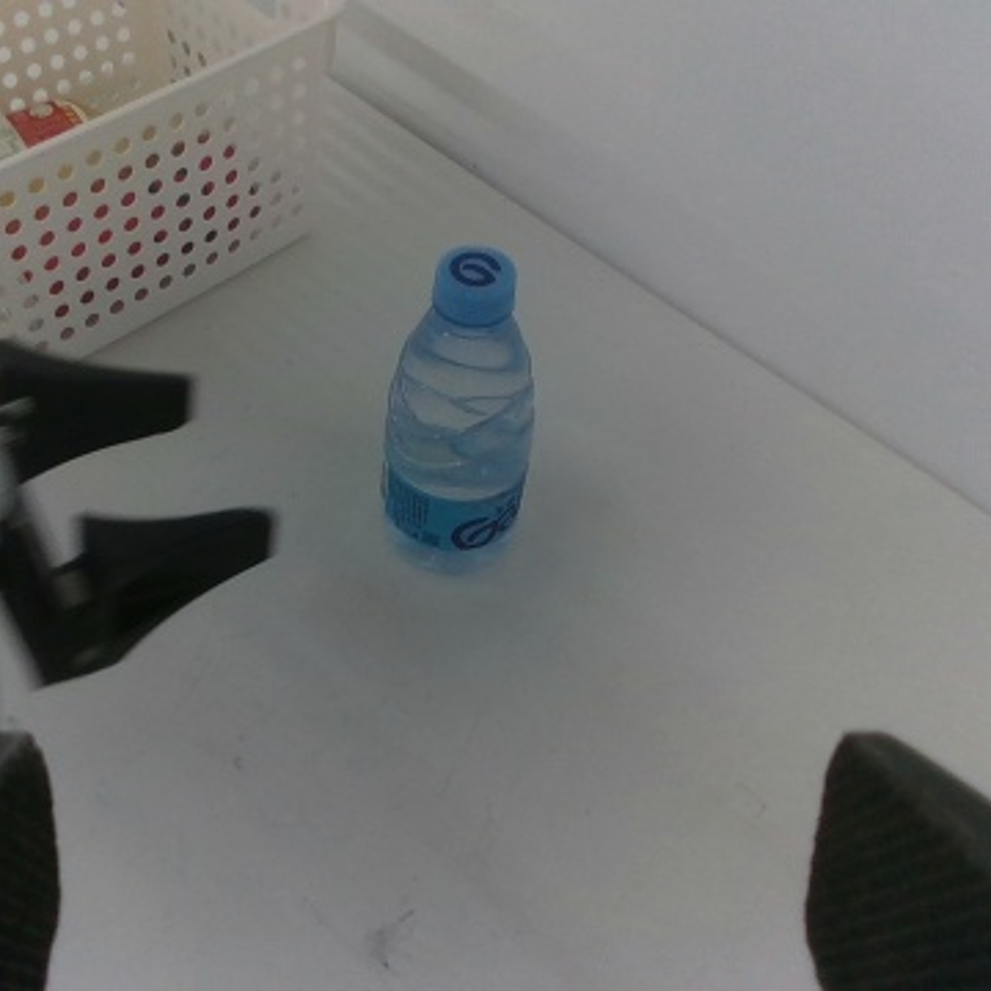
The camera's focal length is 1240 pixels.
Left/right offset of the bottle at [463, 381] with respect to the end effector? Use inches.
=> Right 1.2 in
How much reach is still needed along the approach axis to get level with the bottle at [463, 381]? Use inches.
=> ~14.9 in
